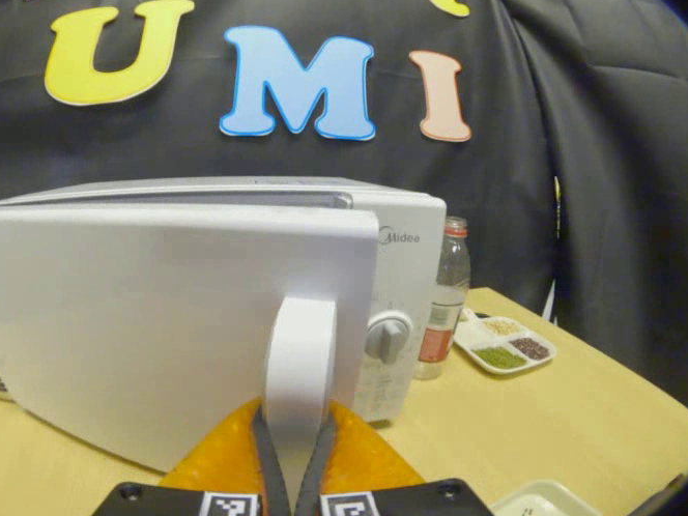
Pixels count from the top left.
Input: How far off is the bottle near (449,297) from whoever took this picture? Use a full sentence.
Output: From where the picture was taken, the bottle near (449,297) is about 37.0 centimetres away.
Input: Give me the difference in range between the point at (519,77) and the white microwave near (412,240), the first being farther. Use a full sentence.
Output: How much farther the point at (519,77) is than the white microwave near (412,240) from the camera: 59.0 centimetres.
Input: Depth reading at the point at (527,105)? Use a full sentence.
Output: Along the camera's viewing axis, the point at (527,105) is 84.3 centimetres out.
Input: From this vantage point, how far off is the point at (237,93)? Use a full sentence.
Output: The point at (237,93) is at a depth of 58.0 centimetres.
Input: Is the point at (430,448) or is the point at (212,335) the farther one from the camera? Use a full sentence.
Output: Comparing the point at (430,448) with the point at (212,335), the object at greater depth is the point at (430,448).
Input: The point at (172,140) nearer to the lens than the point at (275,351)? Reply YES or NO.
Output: NO
